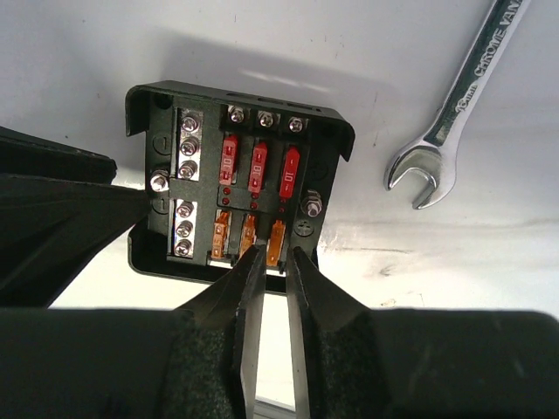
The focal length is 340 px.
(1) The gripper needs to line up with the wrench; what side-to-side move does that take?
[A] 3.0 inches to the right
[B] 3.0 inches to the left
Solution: A
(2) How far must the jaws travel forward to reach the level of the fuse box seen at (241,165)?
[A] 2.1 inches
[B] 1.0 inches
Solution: B
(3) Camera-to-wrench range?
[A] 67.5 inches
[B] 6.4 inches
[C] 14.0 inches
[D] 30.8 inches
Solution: B
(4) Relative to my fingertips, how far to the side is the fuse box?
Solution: 0.4 inches to the left.
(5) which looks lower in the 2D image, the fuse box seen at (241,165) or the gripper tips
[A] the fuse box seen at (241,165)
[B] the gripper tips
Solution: B
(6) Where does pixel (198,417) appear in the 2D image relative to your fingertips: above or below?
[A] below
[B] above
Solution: A
